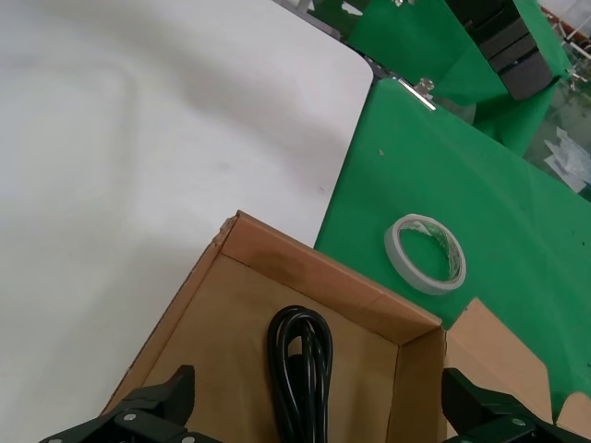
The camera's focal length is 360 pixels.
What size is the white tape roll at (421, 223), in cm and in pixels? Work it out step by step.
Physical size ≈ 9.0 cm
Edges: (395, 223), (458, 286)
Size in pixels = √((458 - 395)² + (286 - 223)²) = 89 px
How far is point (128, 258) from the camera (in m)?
0.260
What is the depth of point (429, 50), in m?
1.207
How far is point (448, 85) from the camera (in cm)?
124.3
